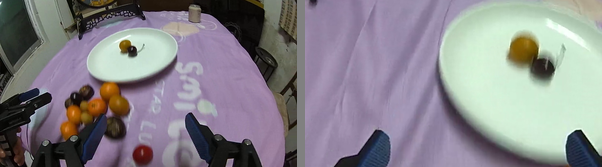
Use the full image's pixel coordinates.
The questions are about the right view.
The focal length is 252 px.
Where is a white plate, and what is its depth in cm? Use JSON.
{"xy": [579, 123], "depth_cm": 25.6}
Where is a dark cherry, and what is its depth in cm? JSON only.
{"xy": [542, 67], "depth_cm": 29.0}
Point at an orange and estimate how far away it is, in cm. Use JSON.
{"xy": [523, 48], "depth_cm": 30.4}
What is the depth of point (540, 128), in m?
0.25
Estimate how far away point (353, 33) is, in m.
0.33
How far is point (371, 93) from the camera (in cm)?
25.6
